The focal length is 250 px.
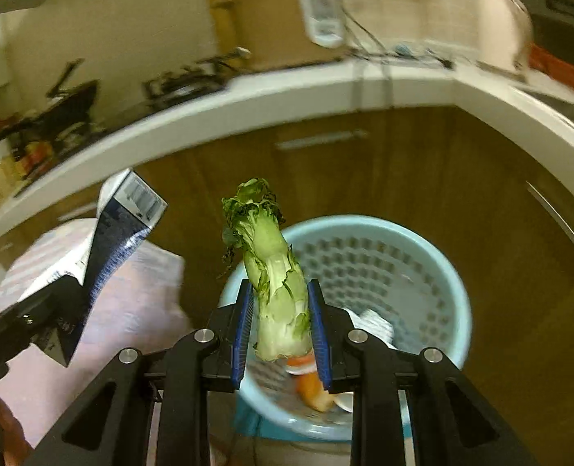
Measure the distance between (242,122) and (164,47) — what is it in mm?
683

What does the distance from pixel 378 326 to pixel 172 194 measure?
427mm

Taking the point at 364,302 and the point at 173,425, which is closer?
the point at 173,425

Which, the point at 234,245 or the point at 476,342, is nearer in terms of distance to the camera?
the point at 234,245

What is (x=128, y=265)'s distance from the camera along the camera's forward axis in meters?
0.272

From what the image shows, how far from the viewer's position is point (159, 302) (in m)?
0.251

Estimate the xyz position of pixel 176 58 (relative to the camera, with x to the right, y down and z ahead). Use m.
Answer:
(-0.385, -0.613, 0.665)

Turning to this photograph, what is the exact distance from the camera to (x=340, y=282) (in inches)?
15.81

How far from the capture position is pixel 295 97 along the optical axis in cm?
30.8

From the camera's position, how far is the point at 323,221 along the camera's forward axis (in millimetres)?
337

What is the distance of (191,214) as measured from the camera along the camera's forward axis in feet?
1.458

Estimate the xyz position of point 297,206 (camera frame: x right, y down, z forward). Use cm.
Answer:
(1.9, -4.8, 45.7)

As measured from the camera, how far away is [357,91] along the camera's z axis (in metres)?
0.303

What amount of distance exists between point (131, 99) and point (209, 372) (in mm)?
1040

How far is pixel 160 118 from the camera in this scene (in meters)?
0.328

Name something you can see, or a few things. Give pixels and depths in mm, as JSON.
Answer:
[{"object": "green leafy vegetable stalk", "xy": [276, 277], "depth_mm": 109}, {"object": "light blue perforated trash basket", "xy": [437, 257], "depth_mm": 258}]

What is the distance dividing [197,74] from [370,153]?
461mm

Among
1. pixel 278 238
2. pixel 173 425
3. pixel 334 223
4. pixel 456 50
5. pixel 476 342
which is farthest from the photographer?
pixel 456 50
